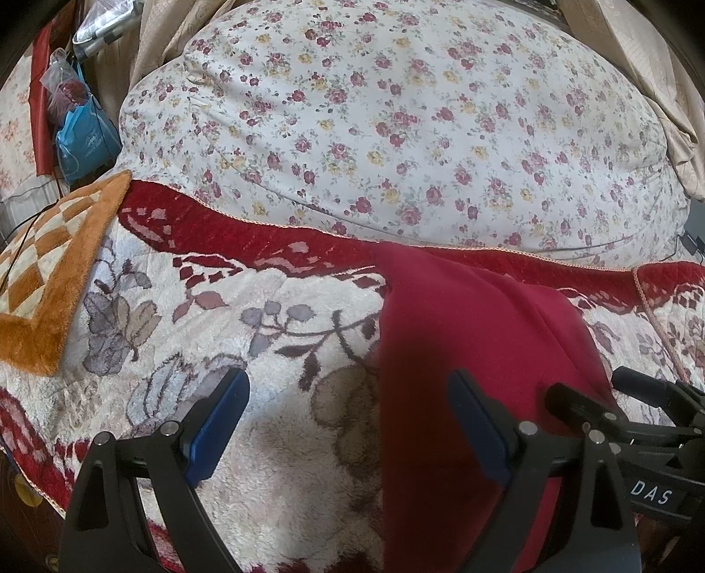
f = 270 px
Query: How far is the point at (510, 350) from me, looking through this camera?
A) 6 inches B) 10 inches
Result: A
Query: Distance of the point at (554, 319) from the lens?
A) 7 inches B) 12 inches
Result: A
Query: How far does the camera sit from the point at (540, 225)?
A) 15 inches B) 8 inches
Result: A
Query: What's the z-distance of the point at (365, 374) from the camera?
A) 5 inches B) 14 inches C) 3 inches D) 8 inches
Result: D
Query: Depth estimate for the point at (570, 232), please.
A) 14 inches B) 7 inches
Result: A
Query: From this vantage point, how far off is the point at (461, 180)?
A) 15 inches B) 7 inches C) 10 inches
Result: A
Query: Find the depth of the point at (476, 428).
A) 3 inches B) 5 inches
Result: A
